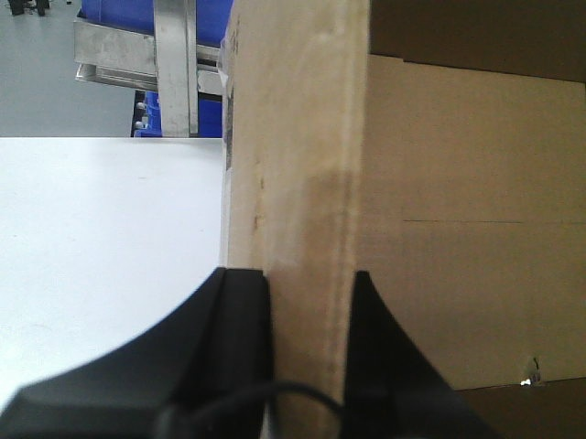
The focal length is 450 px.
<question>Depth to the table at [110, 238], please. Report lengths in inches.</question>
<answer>24.2 inches.</answer>
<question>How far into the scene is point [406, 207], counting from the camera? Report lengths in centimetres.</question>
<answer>36.4 centimetres.</answer>
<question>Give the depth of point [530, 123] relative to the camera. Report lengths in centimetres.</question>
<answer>38.9 centimetres.</answer>
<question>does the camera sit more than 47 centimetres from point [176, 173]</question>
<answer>Yes.</answer>
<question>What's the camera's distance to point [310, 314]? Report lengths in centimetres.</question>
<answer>7.9 centimetres.</answer>
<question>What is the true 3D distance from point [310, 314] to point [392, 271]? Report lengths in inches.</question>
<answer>11.1 inches.</answer>
